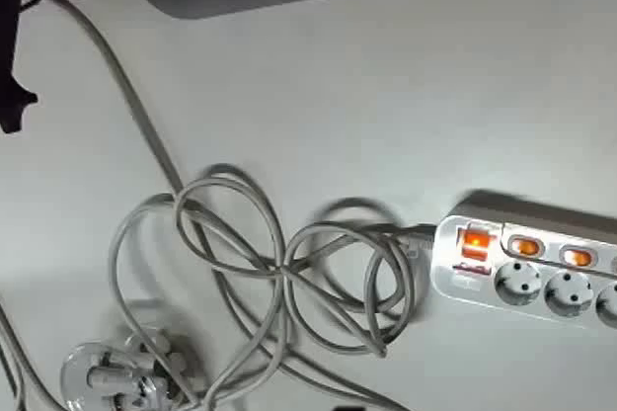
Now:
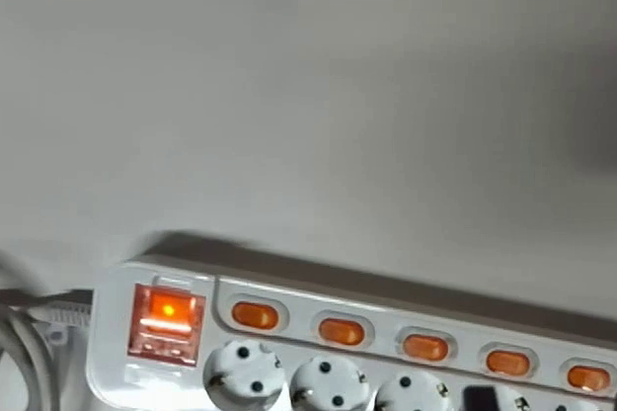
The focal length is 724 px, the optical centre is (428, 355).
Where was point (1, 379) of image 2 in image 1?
[381, 275]
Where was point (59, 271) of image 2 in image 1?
[412, 212]
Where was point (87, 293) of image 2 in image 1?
[429, 228]
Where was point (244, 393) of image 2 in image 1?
[517, 290]
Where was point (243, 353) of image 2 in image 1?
[517, 266]
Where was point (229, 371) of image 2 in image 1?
[508, 277]
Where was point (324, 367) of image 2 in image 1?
[566, 277]
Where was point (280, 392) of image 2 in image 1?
[539, 291]
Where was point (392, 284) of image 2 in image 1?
[613, 222]
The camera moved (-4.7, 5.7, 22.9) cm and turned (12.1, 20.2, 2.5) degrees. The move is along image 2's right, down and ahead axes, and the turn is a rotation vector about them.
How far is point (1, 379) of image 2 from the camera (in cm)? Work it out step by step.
In image 1: (381, 275)
Lens distortion: small
Corrected for the turn = (381, 275) rotated by (-12.1, -20.2, -2.5) degrees = (106, 438)
Disparity in x = 106 - 1 = 105 px
Pixels from centre = 106 - 428 = -322 px
Depth = (focal length * move right - pixels from centre * move ahead) / disparity = (724 * (-4.7) - (-322) * 22.9) / 105 = (-3402.8 - (-7373.8)) / 105 = 3971 / 105 = 37.8 cm
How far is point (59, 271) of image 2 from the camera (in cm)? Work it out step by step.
In image 1: (412, 212)
Lens distortion: small
Corrected for the turn = (412, 212) rotated by (-12.1, -20.2, -2.5) degrees = (142, 370)
Disparity in y = 370 - 271 = 99 px
Pixels from centre = 370 - 355 = 15 px
Depth = (focal length * move down - pixels from centre * move ahead) / disparity = (724 * 5.7 - 15 * 22.9) / 99 = (4126.8 - 343.5) / 99 = 3783.3 / 99 = 38.2 cm
